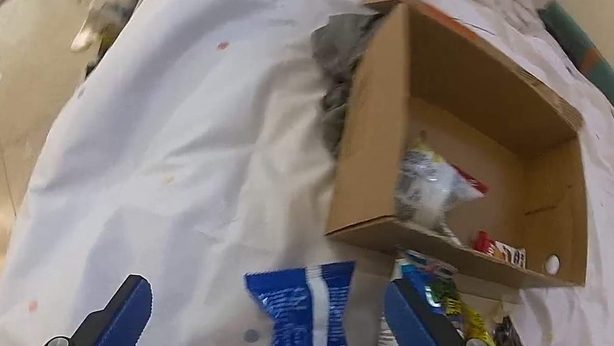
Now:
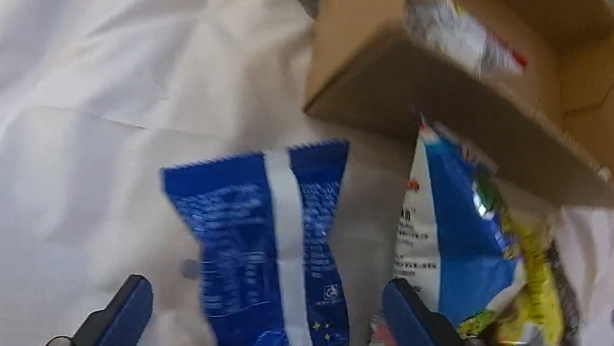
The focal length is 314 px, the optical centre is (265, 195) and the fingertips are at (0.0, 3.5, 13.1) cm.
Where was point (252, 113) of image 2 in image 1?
[293, 235]
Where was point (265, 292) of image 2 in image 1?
out of view
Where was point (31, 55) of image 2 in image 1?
[112, 155]
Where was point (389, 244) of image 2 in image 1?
[377, 323]
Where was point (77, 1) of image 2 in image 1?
[154, 117]
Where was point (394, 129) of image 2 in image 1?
[384, 248]
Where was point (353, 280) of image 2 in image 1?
[354, 345]
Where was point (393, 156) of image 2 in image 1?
[382, 265]
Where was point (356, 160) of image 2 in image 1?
[359, 269]
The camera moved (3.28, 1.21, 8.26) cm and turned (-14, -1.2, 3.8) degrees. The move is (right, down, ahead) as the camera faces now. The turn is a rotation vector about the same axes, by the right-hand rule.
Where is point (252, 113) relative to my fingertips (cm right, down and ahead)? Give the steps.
In image 1: (293, 235)
Lens distortion: small
Corrected for the turn = (293, 235) rotated by (14, 1.2, -3.8) degrees = (300, 156)
Disparity in x = 300 − 252 = 48 px
Pixels from centre = 300 − 265 = 35 px
Depth = (focal length × move right − pixels from centre × move ahead) ÷ disparity = (314 × 3.28 − 35 × 8.26) ÷ 48 = (1029.92 − 289.1) ÷ 48 = 740.82 ÷ 48 = 15.4 cm
Right of the camera = (x − centre x) × depth ÷ focal length = (252 − 265) × 15.4 ÷ 314 = -0.6 cm
Down from the camera = (y − centre y) × depth ÷ focal length = (113 − 195) × 15.4 ÷ 314 = -4.0 cm
Offset = (right, down, depth) − fingertips = (-0.6, -4.0, 15.4) − (0.0, 3.5, 13.1) = (-0.6, -7.5, 2.3) cm
Between the fingers? no
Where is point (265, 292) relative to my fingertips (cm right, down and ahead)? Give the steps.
In image 1: out of view, so can't triangulate
Depth by eye ≈ 10.7 cm
Right of the camera = (x − centre x) × depth ÷ focal length = (265 − 265) × 10.7 ÷ 314 = 0.0 cm
Down from the camera = (y − centre y) × depth ÷ focal length = (292 − 195) × 10.7 ÷ 314 = 3.3 cm
Offset = (right, down, depth) − fingertips = (0.0, 3.3, 10.7) − (0.0, 3.5, 13.1) = (0.0, -0.2, -2.4) cm
Between the fingers? yes
